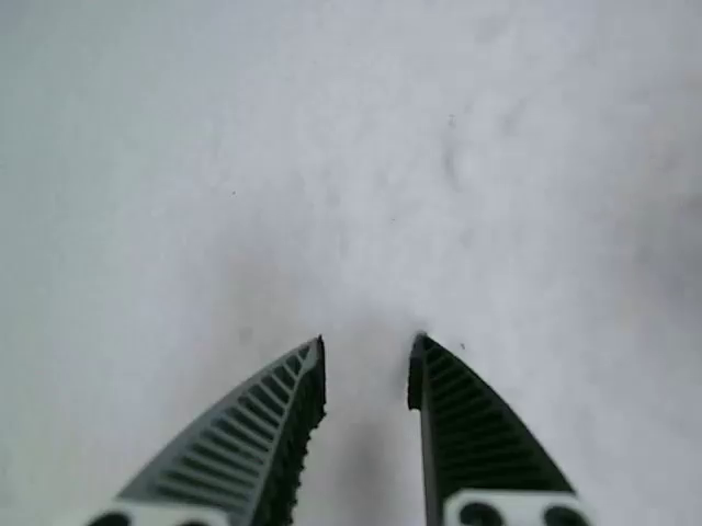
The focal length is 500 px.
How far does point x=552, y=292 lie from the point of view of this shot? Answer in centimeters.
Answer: 14.2 centimeters, roughly.
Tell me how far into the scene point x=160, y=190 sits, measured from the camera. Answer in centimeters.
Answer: About 19.8 centimeters from the camera.
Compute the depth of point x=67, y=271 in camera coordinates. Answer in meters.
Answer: Estimated at 0.206 meters.
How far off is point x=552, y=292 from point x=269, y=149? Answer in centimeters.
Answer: The distance is about 10.9 centimeters.
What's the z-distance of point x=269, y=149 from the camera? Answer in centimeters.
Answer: The camera is 18.5 centimeters from point x=269, y=149.
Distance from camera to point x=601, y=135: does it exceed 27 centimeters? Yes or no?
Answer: No.
